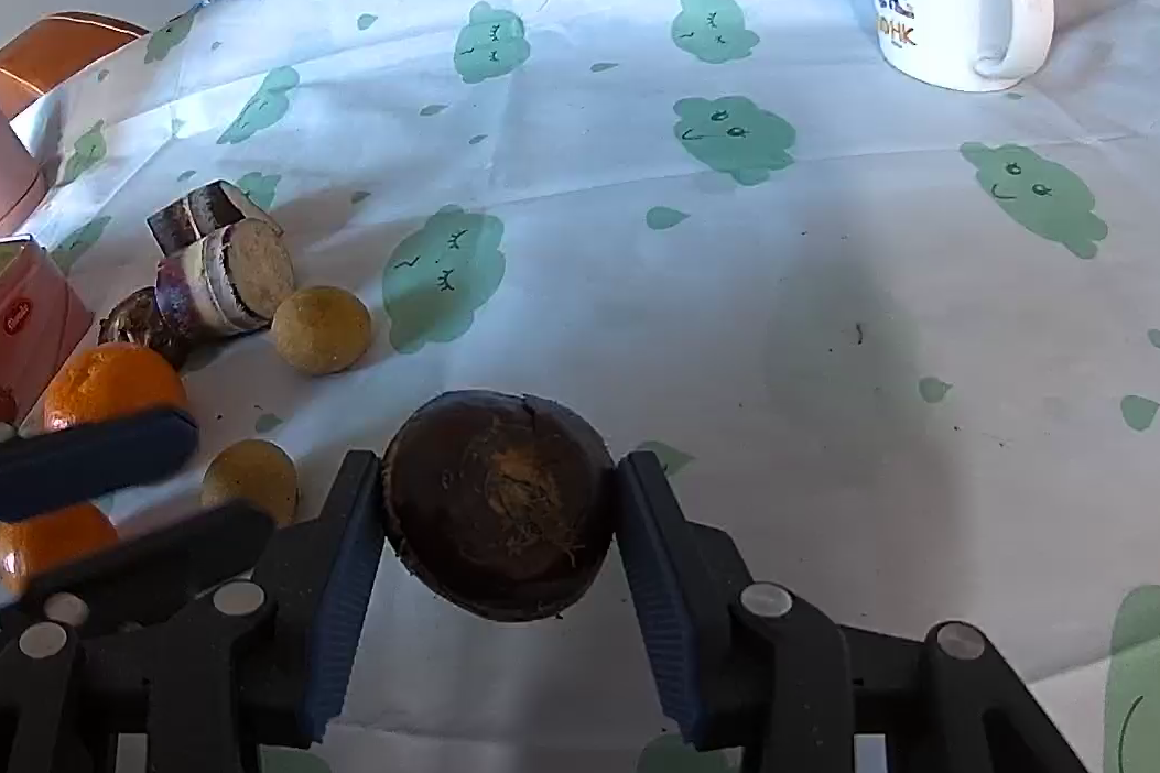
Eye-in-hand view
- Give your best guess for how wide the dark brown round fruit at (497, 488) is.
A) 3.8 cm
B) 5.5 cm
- A
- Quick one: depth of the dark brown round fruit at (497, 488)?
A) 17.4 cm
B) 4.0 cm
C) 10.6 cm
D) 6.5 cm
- C
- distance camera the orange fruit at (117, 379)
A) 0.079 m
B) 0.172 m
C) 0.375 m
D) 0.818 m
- B
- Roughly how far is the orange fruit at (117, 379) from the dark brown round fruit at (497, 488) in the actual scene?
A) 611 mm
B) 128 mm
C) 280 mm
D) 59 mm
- B
